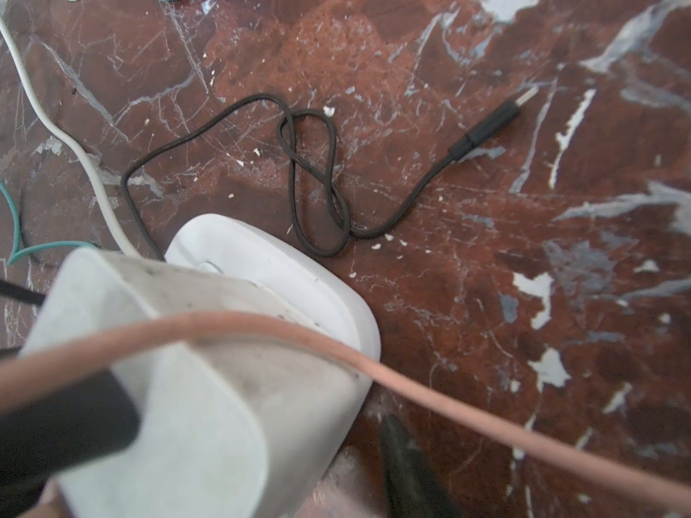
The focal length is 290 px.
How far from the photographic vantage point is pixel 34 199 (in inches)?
9.21

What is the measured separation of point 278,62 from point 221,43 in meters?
0.049

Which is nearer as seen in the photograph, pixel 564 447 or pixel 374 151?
pixel 564 447

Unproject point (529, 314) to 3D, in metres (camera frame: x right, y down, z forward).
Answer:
(0.059, 0.017, 0.102)

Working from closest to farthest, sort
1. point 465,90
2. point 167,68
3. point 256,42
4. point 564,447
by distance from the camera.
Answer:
point 564,447
point 465,90
point 256,42
point 167,68

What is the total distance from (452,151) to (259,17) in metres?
0.136

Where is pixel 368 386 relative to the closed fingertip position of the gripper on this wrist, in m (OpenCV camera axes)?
(0.017, -0.011, 0.006)

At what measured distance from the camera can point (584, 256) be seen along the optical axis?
9.9cm

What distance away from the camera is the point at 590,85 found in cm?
10.4

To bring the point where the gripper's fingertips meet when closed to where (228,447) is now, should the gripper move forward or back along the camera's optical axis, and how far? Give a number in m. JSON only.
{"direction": "back", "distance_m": 0.051}

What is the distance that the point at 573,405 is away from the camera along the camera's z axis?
0.313 feet

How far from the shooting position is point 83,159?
0.208 m

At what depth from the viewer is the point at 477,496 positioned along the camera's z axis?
0.329ft

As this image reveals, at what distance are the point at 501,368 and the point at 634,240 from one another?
0.053m

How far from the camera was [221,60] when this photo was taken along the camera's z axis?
16.9 centimetres

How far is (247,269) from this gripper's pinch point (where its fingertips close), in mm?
55

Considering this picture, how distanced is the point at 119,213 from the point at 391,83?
188 millimetres

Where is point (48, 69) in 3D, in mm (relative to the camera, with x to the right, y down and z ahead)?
(-282, -169, 252)

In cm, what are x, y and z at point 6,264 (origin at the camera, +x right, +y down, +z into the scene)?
(-31.1, 0.4, 23.9)

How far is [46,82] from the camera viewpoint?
25.1 centimetres

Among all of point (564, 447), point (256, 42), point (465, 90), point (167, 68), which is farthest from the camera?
point (167, 68)

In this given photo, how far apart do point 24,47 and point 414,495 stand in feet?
1.604

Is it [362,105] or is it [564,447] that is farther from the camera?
[362,105]

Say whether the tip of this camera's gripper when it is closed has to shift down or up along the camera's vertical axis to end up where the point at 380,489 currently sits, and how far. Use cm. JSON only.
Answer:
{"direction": "down", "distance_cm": 3.0}

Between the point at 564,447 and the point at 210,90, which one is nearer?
the point at 564,447

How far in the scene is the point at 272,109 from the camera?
0.150 meters

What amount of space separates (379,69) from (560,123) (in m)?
0.072
